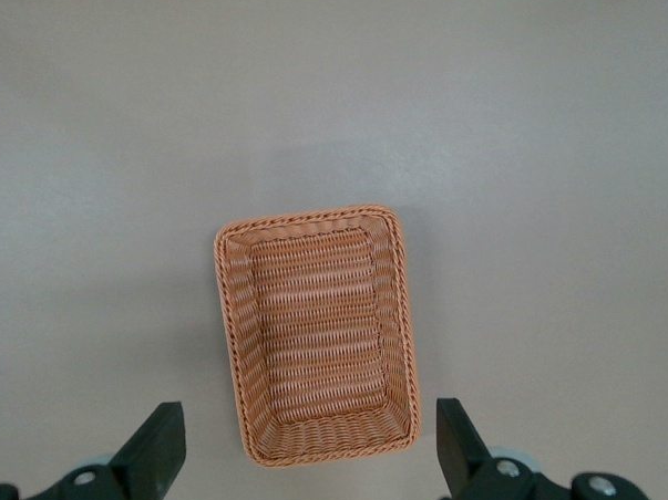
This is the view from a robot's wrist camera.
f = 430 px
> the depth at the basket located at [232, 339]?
57.1 cm
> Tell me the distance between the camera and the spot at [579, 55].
59.0 cm
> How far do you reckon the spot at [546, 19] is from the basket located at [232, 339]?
61.5 cm
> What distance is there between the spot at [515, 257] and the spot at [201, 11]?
56.1 cm
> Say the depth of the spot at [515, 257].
61.8 cm
